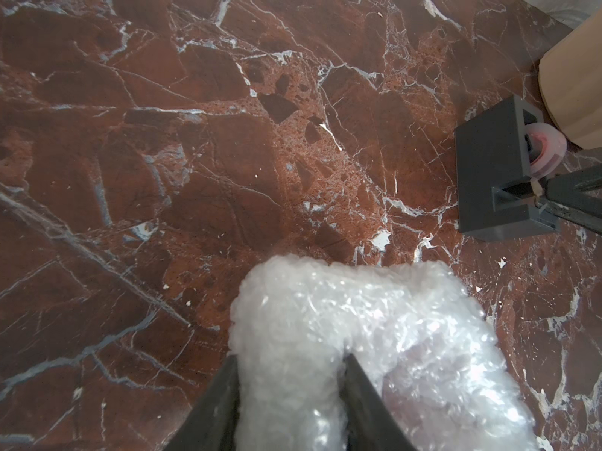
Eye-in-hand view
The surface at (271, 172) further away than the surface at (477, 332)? yes
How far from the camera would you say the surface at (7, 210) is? Looks like 11.8 centimeters.
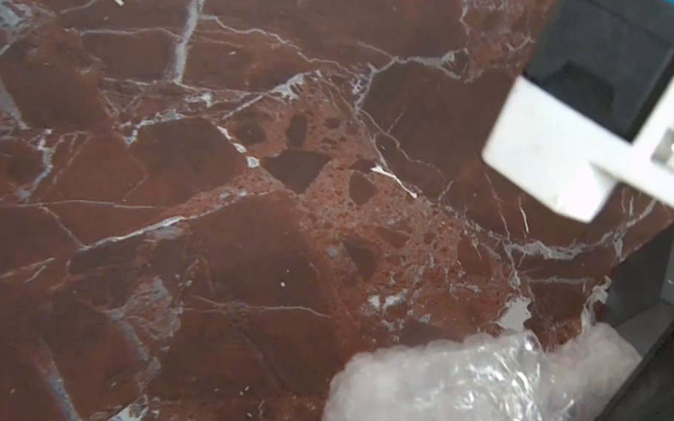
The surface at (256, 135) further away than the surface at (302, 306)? yes
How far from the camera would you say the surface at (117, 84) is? Looks like 28.4 centimeters.
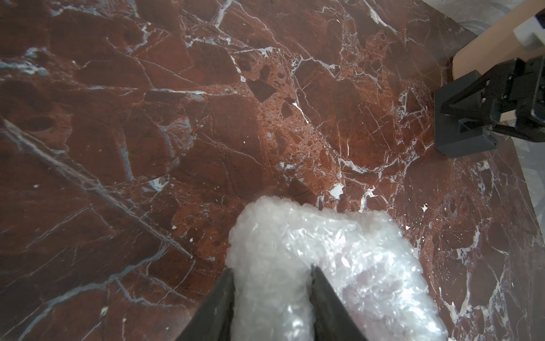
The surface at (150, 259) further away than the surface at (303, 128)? no
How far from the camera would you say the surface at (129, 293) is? Looks like 12.6 centimeters.
